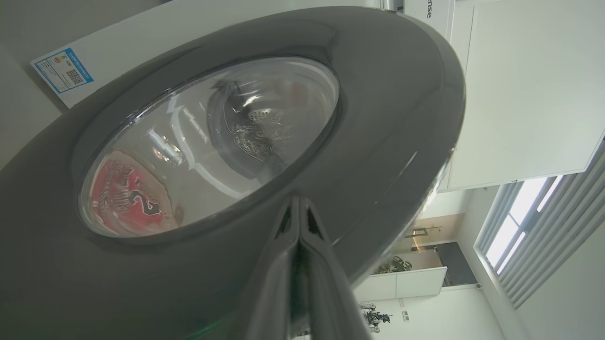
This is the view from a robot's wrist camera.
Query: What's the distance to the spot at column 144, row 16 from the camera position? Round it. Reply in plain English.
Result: The depth of the spot at column 144, row 16 is 0.36 m.
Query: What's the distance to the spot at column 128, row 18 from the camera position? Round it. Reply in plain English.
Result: The depth of the spot at column 128, row 18 is 0.36 m.
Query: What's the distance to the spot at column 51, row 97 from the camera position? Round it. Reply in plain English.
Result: The depth of the spot at column 51, row 97 is 0.43 m.
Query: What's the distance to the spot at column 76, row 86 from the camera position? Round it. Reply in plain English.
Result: The depth of the spot at column 76, row 86 is 0.42 m.
